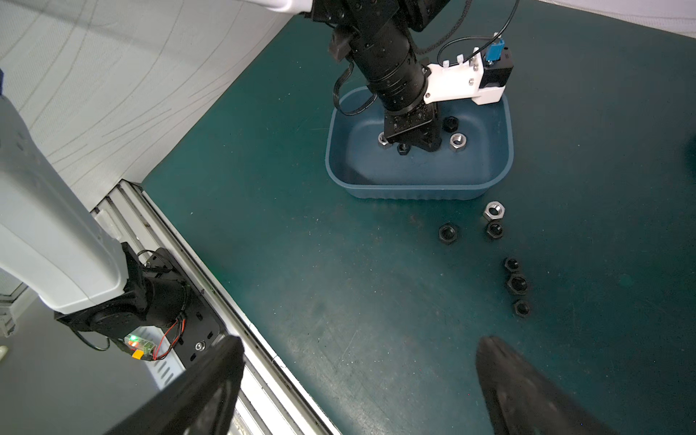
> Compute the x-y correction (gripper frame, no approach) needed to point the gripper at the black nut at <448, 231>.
right: 133 mm, down: 91 mm
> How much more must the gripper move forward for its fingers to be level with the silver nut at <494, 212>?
249 mm
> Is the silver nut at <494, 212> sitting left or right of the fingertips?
right
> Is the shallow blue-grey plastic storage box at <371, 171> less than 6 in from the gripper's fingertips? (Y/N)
N
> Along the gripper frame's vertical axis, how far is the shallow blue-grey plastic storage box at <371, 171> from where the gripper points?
down: 35 mm
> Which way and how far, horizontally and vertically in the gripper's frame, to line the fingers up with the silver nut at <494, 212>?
right: 197 mm, down: 66 mm
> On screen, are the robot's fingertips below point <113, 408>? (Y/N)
N
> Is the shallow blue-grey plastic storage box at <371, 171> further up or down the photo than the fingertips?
up
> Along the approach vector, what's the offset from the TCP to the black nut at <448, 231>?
241 mm
